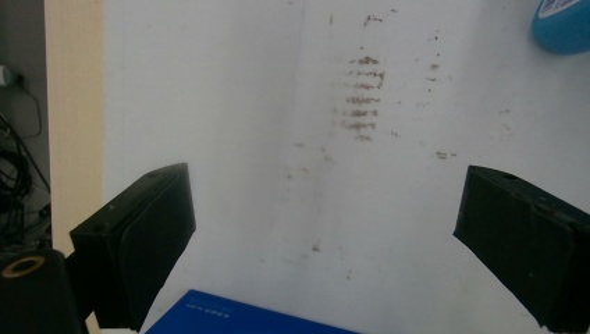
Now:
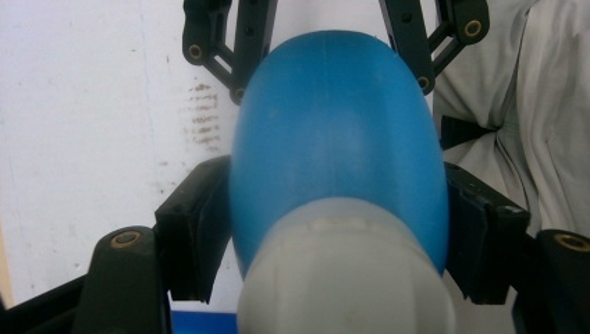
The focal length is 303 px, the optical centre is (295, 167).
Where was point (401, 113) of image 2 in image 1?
moved
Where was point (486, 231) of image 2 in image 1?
on the gripper
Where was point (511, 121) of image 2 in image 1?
out of view
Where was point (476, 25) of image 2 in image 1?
moved
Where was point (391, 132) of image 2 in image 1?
moved
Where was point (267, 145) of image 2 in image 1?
moved
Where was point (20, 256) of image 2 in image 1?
hidden
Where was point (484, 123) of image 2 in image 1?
out of view
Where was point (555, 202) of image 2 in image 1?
out of view
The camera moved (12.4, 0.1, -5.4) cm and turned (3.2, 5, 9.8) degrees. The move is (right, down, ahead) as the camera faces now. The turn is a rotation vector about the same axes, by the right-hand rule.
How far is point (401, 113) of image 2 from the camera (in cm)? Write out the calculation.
Same point in image 1: it moved, so can't triangulate
Estimated depth ≈ 6.3 cm
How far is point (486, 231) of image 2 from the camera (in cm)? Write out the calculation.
Same point in image 1: it moves with the camera, so can't triangulate
Estimated depth ≈ 6.8 cm
